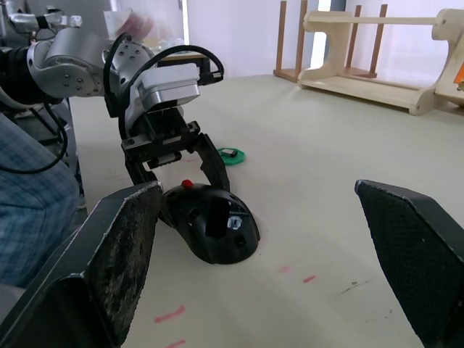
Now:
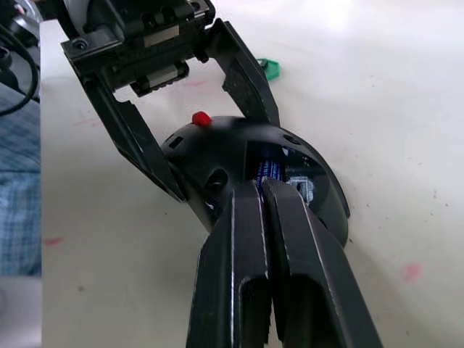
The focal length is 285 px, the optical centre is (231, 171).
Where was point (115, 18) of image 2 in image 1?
[151, 130]
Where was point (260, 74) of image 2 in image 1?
[221, 163]
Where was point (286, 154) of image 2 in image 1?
[230, 204]
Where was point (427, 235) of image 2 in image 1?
[296, 253]
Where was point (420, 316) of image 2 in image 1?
[280, 283]
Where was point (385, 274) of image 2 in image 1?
[270, 268]
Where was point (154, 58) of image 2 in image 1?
[168, 149]
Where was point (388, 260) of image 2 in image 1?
[274, 262]
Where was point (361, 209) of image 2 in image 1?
[268, 240]
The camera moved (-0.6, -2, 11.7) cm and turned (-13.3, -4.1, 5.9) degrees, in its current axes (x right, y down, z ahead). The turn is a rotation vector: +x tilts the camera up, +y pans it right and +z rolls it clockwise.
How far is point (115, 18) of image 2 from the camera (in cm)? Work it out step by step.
Same point in image 1: (151, 130)
Lens distortion: small
With the camera's turn undone = (151, 130) rotated by (13.3, 4.1, -5.9) degrees = (161, 68)
Parallax in y = 68 - 18 = 50 px
Pixels from centre = 68 - 171 = -103 px
Depth = (focal length * move down - pixels from centre * move ahead) / parallax = (285 * (-2) - (-103) * 11.7) / 50 = (-570 - (-1205.1)) / 50 = 635.1 / 50 = 12.7 cm
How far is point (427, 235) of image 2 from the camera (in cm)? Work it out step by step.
Same point in image 1: (296, 253)
Lens distortion: small
With the camera's turn undone = (296, 253) rotated by (13.3, 4.1, -5.9) degrees = (320, 178)
Parallax in x = 320 - 427 = -107 px
Pixels from centre = 320 - 231 = 89 px
Depth = (focal length * move right - pixels from centre * move ahead) / parallax = (285 * (-0.6) - 89 * 11.7) / (-107) = (-171 - 1041.3) / (-107) = -1212.3 / (-107) = 11.3 cm
